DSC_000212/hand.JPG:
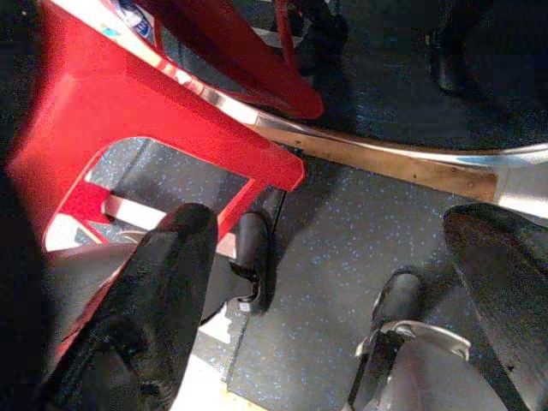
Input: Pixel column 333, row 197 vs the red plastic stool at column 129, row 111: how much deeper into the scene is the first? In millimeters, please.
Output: 349 millimetres behind.
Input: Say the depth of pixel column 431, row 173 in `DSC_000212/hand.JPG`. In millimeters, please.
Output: Maybe 650 millimetres.
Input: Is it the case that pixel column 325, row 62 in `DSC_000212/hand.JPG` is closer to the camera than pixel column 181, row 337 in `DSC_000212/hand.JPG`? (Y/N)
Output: N
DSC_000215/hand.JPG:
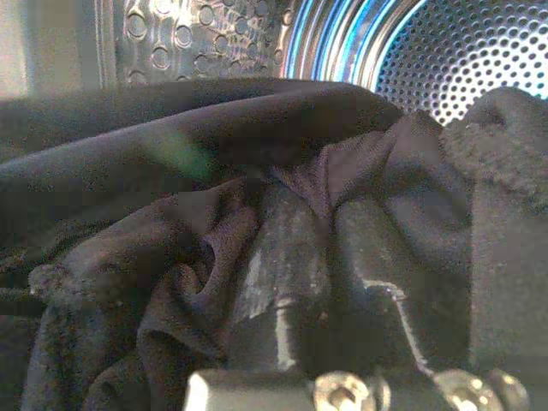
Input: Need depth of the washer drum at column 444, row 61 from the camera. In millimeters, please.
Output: 480 millimetres.
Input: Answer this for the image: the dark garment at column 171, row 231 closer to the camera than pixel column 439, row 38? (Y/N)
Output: Y
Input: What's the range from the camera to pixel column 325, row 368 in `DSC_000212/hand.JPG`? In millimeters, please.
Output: It's 640 millimetres away.
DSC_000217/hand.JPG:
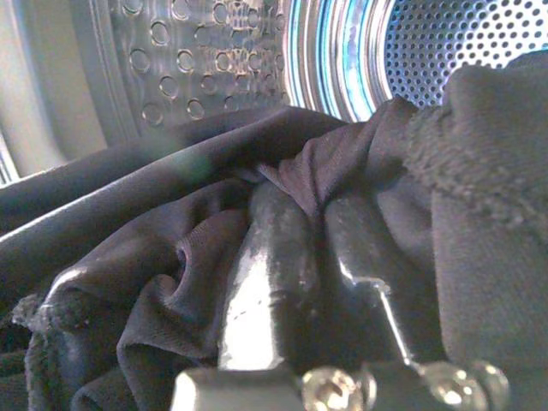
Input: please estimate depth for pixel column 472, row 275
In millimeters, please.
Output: Maybe 58 millimetres.
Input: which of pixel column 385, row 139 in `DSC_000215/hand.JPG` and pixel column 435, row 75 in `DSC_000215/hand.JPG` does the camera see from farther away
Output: That's pixel column 435, row 75 in `DSC_000215/hand.JPG`.
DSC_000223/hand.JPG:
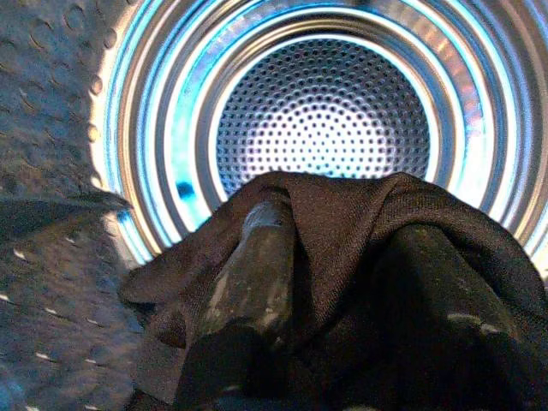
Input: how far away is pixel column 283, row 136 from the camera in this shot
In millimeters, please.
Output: I'd estimate 487 millimetres.
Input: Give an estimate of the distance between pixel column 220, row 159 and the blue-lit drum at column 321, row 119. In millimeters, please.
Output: About 154 millimetres.
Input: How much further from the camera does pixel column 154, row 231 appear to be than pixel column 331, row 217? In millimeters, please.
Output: Roughly 368 millimetres farther from the camera.
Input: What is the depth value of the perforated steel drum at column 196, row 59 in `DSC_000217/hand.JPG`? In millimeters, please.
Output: I'd estimate 363 millimetres.
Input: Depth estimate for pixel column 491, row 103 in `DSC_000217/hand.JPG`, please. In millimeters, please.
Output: I'd estimate 64 millimetres.
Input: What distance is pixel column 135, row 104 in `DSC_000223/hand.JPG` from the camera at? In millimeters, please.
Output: Depth: 442 millimetres.
